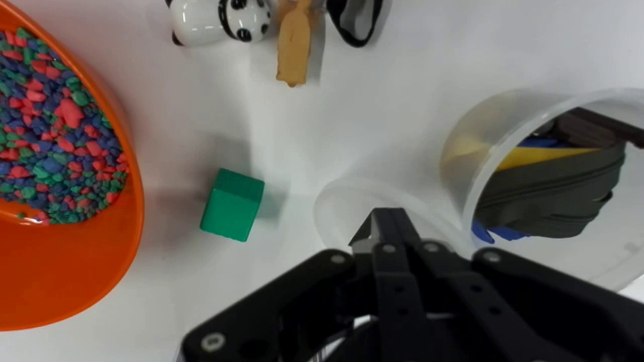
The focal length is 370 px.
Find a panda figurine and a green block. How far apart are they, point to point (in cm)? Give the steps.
Panda figurine: at (209, 20), depth: about 18.6 cm
Green block: at (238, 190), depth: about 21.5 cm
Difference across the image: about 8.6 cm
Depth difference = 21.5 - 18.6 = 2.9 cm
Straight-line distance = sqrt(difference across the image^2 + depth difference^2) = sqrt(8.6^2 + 2.9^2) = 9.1 cm
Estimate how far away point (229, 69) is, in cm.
20.9
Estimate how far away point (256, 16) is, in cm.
18.1
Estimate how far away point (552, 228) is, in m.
0.19
